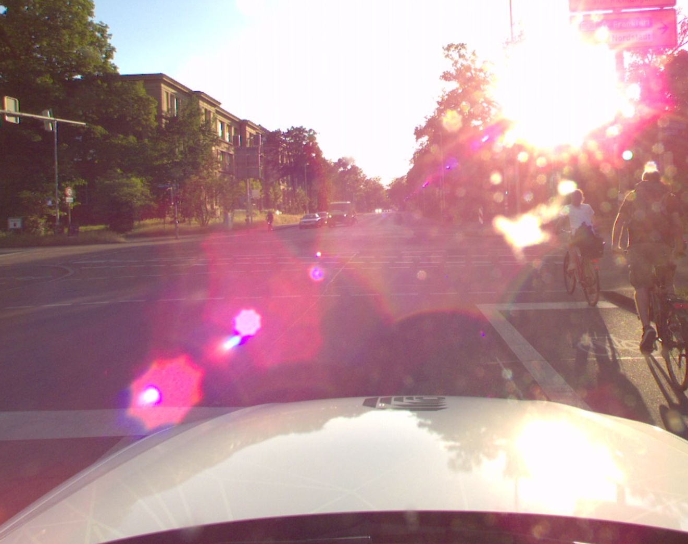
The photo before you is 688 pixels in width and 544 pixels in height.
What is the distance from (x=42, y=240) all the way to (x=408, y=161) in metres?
32.9

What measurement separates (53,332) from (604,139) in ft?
176

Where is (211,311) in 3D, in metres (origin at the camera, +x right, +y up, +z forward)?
(-2.02, -0.58, 8.30)

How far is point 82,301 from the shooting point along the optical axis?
10033mm

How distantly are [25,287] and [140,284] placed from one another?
336 centimetres

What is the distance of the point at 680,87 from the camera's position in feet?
105

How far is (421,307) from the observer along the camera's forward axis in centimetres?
778

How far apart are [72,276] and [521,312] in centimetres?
1311

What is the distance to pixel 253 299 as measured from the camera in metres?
9.22

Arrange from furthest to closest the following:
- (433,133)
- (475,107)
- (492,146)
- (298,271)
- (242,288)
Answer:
(433,133)
(475,107)
(492,146)
(298,271)
(242,288)

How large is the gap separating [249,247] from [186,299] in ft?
42.3

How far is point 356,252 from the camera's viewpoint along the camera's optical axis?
17.7 m

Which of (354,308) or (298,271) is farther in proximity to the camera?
(298,271)

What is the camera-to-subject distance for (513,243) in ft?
62.8

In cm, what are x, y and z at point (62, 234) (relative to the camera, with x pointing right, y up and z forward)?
(-1979, 281, 3828)

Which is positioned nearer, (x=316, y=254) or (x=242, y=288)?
(x=242, y=288)

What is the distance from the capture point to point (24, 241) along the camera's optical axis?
3346cm

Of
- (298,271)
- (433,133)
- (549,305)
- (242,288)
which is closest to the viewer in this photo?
(549,305)

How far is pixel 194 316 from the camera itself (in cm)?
795

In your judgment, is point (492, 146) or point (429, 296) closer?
point (429, 296)

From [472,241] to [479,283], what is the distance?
1109cm

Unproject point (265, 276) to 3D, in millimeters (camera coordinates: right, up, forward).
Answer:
(-1790, -81, 12244)

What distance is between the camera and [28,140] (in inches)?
1754
